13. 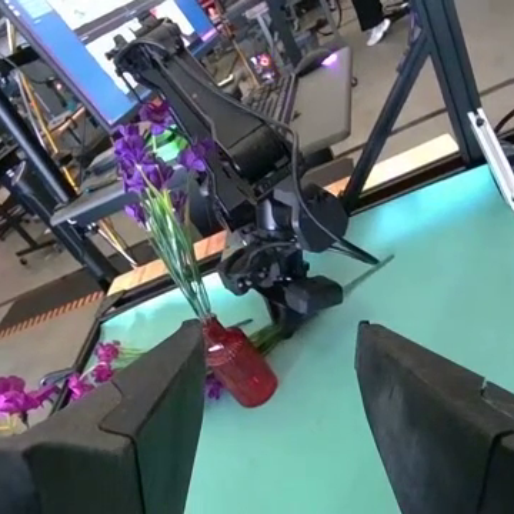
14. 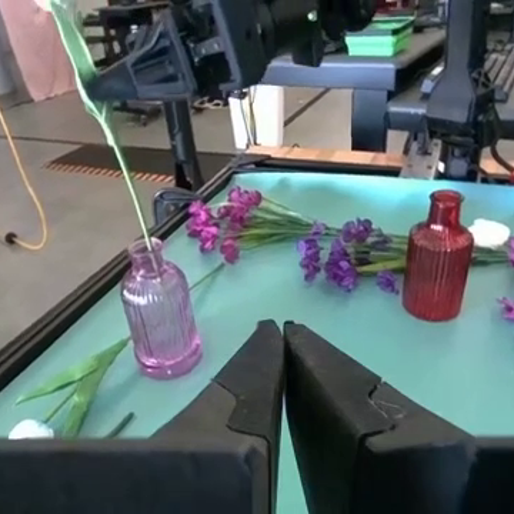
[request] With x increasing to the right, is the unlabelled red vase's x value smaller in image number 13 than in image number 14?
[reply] yes
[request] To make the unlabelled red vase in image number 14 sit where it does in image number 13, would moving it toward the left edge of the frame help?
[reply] yes
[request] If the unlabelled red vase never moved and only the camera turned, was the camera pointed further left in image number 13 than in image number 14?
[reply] no
